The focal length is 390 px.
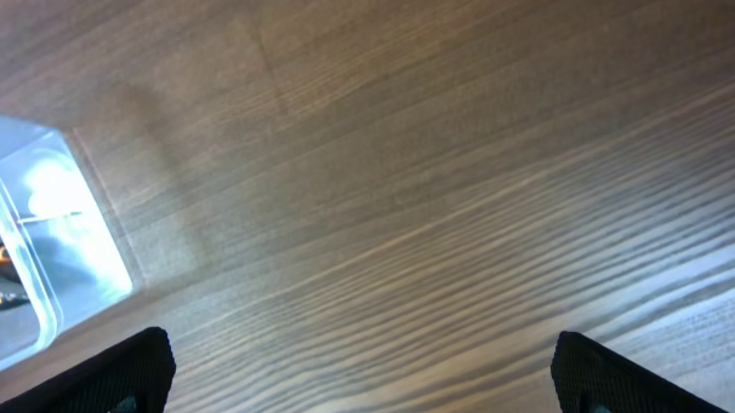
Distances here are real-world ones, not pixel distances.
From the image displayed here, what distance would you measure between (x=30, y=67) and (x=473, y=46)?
0.375 metres

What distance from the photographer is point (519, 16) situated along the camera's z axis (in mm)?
296

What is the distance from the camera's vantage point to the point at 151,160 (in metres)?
0.329

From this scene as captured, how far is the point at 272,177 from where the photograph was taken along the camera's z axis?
0.320 meters

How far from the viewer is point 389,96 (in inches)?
12.12

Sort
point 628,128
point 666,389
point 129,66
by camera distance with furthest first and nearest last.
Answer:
point 129,66 > point 628,128 > point 666,389

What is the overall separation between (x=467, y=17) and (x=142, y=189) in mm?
300

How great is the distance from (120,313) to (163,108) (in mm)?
181

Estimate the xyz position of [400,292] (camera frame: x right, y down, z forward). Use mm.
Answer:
(27, 69, 314)

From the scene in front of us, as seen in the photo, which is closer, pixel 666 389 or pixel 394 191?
pixel 666 389

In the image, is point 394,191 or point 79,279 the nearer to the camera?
point 394,191

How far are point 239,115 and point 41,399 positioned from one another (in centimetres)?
28.5

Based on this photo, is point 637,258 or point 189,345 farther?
point 189,345

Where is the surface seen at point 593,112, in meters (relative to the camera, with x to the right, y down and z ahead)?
(0.169, -0.071, 0.294)

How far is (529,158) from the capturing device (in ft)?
0.984

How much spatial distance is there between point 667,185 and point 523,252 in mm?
115

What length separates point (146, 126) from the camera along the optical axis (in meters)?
0.328

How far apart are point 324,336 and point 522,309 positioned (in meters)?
0.159

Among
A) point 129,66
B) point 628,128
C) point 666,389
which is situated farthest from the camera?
point 129,66

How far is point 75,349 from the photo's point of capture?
1.131ft

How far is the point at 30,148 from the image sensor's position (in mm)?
325

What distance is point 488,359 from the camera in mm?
310

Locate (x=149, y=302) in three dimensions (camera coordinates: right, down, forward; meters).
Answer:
(-0.188, 0.083, 0.336)
